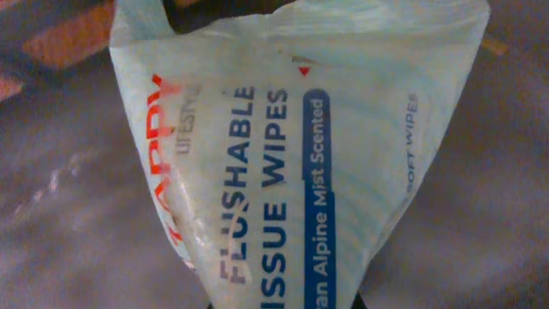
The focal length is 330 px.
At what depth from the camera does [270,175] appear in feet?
0.239

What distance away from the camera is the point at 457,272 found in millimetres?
97

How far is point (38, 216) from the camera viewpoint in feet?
0.345

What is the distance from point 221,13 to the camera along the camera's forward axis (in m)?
0.105

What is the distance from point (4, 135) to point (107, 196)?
0.033 metres

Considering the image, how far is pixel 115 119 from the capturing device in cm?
10.2

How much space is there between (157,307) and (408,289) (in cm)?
7.9

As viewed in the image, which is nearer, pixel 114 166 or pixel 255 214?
pixel 255 214

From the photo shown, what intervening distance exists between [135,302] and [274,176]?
0.068m

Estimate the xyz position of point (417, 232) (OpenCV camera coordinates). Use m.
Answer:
(0.045, 0.024, 0.098)

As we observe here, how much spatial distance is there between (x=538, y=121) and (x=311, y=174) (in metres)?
0.078

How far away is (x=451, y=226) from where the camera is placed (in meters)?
0.098

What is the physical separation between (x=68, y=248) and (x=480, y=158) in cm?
13.2

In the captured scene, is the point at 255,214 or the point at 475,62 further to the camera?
the point at 475,62

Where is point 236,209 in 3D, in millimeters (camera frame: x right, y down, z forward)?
(-8, 12, 71)

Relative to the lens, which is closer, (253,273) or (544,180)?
(253,273)

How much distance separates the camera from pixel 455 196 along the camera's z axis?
0.098m

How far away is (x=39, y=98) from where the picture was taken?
3.69 inches

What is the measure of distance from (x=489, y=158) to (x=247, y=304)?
0.084 m

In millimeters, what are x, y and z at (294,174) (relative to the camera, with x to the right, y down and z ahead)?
(5, 5, 73)

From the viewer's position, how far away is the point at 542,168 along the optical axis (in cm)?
9.5
